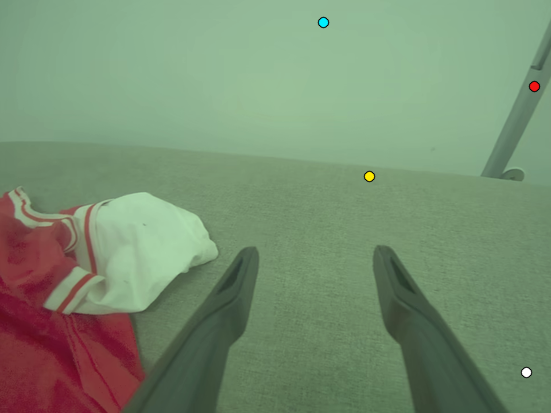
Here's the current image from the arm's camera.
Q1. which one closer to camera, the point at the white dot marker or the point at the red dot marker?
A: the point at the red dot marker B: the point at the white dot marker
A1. B

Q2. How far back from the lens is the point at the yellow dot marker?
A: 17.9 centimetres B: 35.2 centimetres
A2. B

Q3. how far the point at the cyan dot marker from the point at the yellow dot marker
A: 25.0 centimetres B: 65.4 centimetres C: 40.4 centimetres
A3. A

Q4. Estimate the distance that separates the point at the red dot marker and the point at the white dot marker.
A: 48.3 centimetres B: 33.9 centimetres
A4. A

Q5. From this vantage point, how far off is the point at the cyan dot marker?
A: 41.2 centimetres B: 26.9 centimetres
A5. A

